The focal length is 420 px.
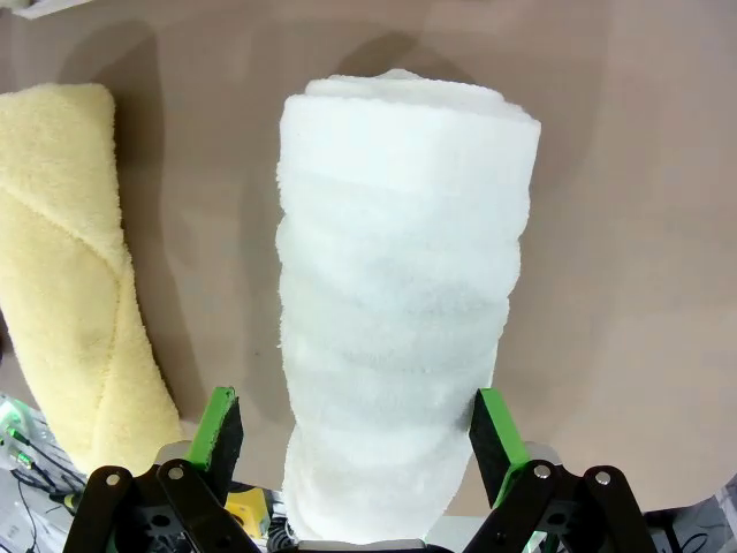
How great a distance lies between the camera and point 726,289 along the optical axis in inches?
6.66

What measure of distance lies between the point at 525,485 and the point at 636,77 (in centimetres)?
16.0

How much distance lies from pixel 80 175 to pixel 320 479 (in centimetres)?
15.4

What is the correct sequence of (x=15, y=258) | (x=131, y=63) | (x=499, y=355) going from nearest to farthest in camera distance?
(x=15, y=258), (x=131, y=63), (x=499, y=355)

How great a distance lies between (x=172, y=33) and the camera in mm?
146

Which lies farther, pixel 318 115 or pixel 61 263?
pixel 61 263

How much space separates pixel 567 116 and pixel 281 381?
193 millimetres

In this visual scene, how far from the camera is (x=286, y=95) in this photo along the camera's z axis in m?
0.16

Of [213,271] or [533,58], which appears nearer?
[533,58]

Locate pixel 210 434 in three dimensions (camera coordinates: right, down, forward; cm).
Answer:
(-4.4, 4.1, 10.6)

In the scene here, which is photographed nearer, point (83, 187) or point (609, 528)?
point (609, 528)

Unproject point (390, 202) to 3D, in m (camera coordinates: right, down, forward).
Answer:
(0.005, -0.022, 0.107)

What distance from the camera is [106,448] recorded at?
0.18 metres

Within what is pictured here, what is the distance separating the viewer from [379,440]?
5.35 inches

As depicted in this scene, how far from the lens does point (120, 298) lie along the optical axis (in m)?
0.18

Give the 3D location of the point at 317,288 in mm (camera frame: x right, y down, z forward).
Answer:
(-16, 1, 123)

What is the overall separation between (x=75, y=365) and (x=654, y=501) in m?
0.40

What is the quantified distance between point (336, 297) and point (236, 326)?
109mm

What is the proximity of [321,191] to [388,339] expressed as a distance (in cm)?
4.7

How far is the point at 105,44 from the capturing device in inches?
5.85

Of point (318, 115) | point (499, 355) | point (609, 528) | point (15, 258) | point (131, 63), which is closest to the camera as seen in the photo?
point (609, 528)

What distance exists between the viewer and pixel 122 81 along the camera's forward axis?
0.16 metres

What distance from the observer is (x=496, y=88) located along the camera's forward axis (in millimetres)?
146
